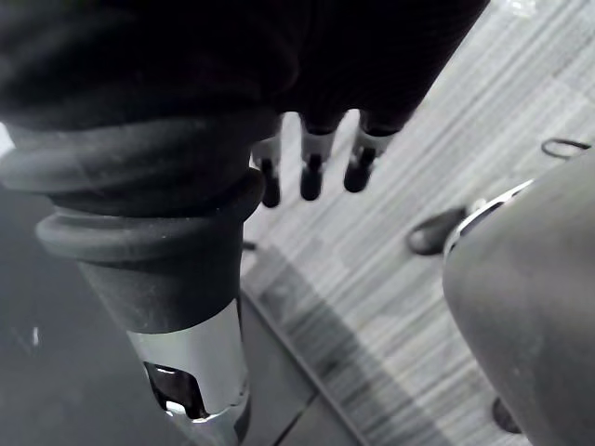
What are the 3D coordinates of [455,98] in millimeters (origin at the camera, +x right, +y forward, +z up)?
(310, 528, 258)

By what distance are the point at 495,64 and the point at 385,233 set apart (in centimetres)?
36.0

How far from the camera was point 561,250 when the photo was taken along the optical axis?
0.364 feet

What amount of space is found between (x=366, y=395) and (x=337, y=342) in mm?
118

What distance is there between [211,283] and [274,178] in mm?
81

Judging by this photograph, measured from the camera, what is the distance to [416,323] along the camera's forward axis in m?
0.542

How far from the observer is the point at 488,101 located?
1.655 feet

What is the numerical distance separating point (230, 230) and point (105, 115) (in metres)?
0.030

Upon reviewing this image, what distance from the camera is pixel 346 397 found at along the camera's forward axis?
0.608 m

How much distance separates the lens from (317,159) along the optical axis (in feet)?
0.437

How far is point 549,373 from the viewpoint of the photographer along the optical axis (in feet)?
0.367

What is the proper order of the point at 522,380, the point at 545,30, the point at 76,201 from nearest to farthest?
the point at 76,201, the point at 522,380, the point at 545,30

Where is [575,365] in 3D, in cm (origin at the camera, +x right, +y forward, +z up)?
(10.5, 10.1, -4.8)

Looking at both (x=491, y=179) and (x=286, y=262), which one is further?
(x=286, y=262)

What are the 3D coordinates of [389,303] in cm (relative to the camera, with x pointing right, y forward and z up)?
(19.8, 56.4, -13.5)

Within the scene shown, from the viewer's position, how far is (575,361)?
0.332ft

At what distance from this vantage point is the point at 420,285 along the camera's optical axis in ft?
1.762

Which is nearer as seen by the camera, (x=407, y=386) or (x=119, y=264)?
(x=119, y=264)

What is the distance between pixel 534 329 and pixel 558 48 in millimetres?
611

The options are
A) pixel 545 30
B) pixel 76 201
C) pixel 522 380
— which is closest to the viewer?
pixel 76 201

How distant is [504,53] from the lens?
49.7 centimetres

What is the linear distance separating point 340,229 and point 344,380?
325mm

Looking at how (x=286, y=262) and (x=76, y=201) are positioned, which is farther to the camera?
(x=286, y=262)
